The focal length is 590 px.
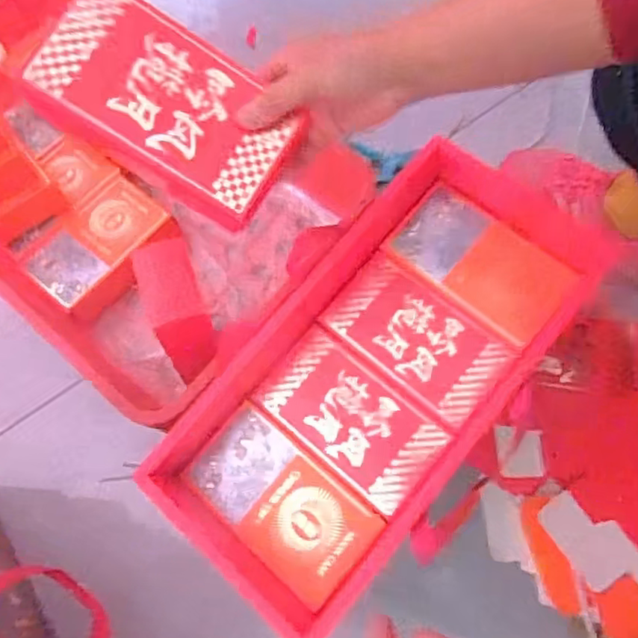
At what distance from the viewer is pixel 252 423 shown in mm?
537

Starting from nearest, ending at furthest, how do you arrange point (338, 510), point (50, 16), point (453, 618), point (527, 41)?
1. point (527, 41)
2. point (338, 510)
3. point (453, 618)
4. point (50, 16)

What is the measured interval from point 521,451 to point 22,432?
0.570 metres

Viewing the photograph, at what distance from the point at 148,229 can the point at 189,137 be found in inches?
13.75

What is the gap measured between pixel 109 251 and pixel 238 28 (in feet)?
1.721

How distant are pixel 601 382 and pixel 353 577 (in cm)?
38.0

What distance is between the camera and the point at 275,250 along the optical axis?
74.8 cm

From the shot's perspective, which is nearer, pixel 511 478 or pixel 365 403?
pixel 365 403

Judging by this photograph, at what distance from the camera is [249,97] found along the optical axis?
0.406m

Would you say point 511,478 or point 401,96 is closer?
point 401,96

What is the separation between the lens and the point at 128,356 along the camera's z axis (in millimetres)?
702

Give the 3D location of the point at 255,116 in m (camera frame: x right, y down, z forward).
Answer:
(-0.043, -0.140, 0.405)

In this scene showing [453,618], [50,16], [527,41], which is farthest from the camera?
[50,16]

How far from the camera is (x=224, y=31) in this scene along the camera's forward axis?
1014 millimetres

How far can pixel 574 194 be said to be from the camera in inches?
27.66

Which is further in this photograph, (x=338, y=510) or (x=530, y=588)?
(x=530, y=588)

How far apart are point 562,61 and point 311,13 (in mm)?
740

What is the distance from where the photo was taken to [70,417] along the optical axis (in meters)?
0.697

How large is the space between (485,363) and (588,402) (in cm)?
19.9

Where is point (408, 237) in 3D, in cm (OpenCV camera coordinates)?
(8.7, -7.9, 57.0)

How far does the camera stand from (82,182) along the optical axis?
2.444 feet

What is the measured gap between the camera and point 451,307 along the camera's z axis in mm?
543

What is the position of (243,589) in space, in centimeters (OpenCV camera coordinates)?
(-5.6, 20.1, 43.7)
